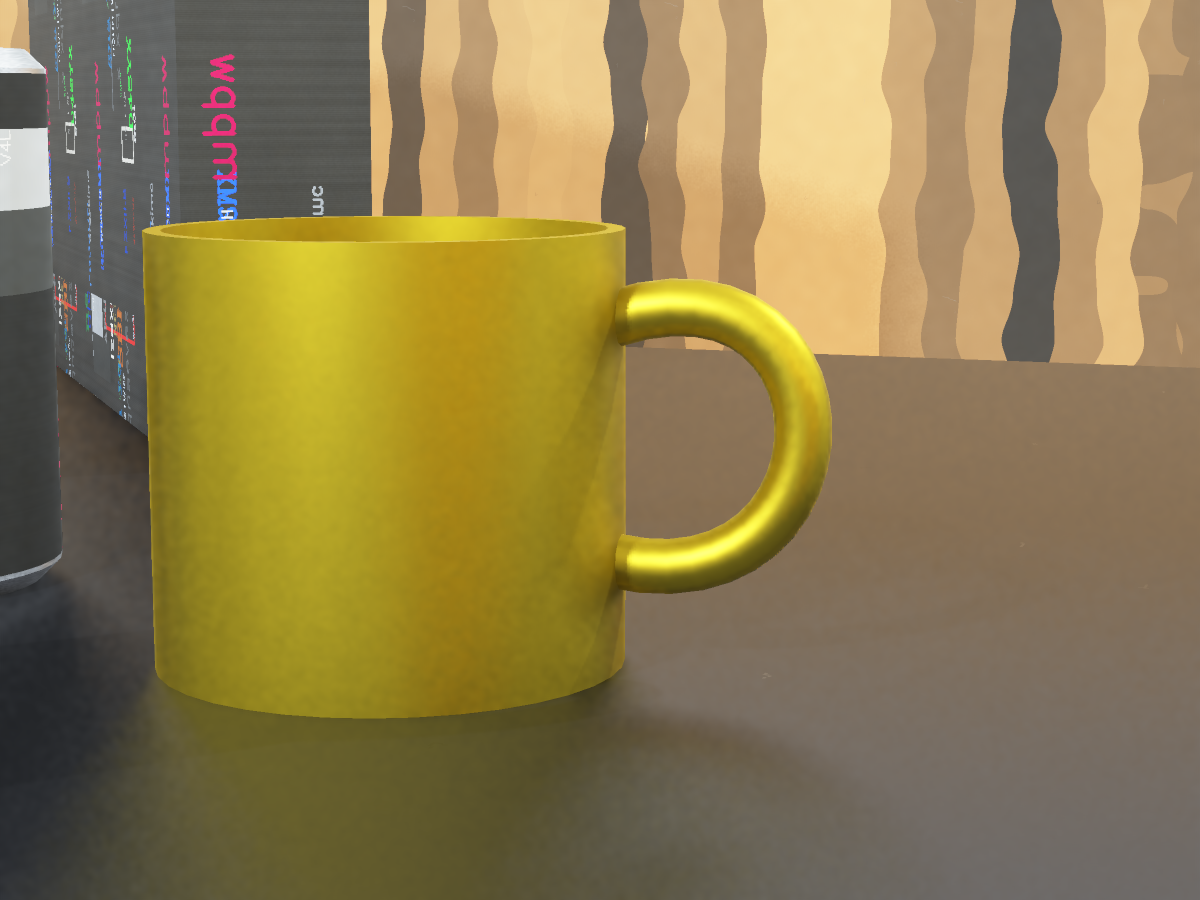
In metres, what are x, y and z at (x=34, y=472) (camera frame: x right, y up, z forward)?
(-0.115, -0.005, 0.480)

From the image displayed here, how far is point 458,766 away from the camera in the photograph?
35.6 cm

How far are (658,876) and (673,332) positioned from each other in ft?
0.408

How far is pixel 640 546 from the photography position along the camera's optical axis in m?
0.411

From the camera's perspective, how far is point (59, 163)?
0.842 metres

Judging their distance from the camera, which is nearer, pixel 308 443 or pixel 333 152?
pixel 308 443

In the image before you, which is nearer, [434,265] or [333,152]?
[434,265]

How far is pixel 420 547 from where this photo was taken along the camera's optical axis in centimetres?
38.0

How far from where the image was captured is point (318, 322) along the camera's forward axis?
0.375 metres

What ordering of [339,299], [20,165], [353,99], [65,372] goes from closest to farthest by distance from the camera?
[339,299]
[20,165]
[353,99]
[65,372]

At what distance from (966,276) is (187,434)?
2.924 ft

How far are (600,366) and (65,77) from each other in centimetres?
47.2

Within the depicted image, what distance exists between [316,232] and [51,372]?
0.248 ft

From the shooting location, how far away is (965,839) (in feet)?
1.054

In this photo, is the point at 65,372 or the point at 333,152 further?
the point at 65,372

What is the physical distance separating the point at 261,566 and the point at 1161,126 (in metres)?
0.898

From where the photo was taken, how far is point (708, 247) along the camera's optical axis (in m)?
1.283

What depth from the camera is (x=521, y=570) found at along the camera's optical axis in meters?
0.388

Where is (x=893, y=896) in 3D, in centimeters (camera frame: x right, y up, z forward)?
(3.7, -5.7, 29.8)

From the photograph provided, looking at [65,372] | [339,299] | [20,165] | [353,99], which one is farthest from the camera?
[65,372]

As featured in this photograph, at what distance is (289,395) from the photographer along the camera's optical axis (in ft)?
1.239

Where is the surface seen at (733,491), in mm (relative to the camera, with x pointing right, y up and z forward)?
(34, -11, 603)

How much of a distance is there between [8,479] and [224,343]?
0.110 meters
